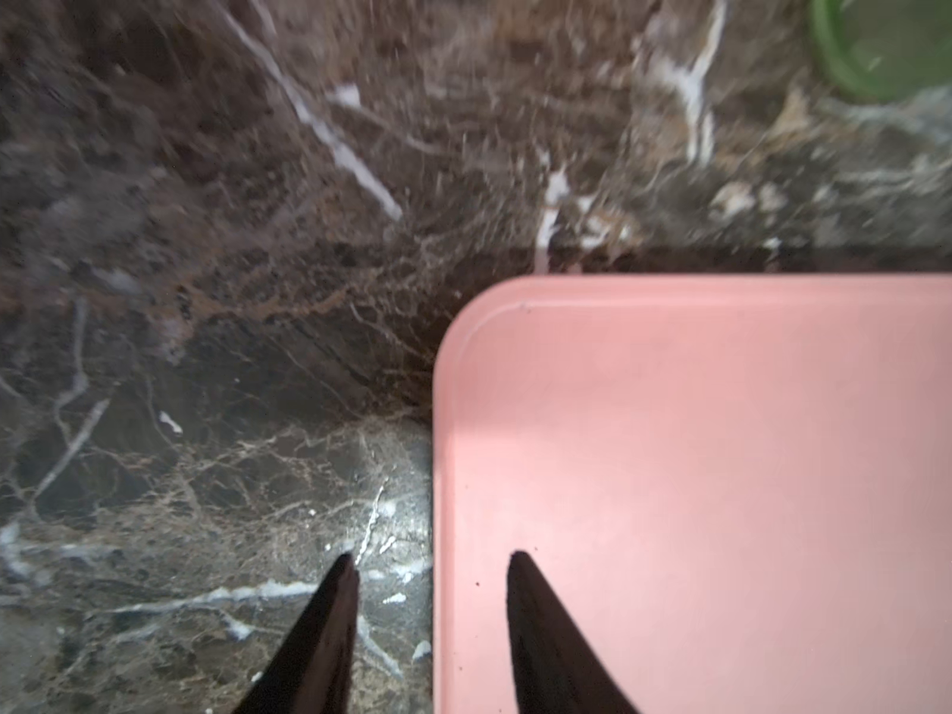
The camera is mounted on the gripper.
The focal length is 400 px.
### If the gripper closed right now aiming at the tall green tumbler at <893, 48>, on which side of the gripper, from the camera's view, would the tall green tumbler at <893, 48> be left behind, left or right?
right

### To move the tall green tumbler at <893, 48> toward the middle of the image, do I slide it left or right?
left

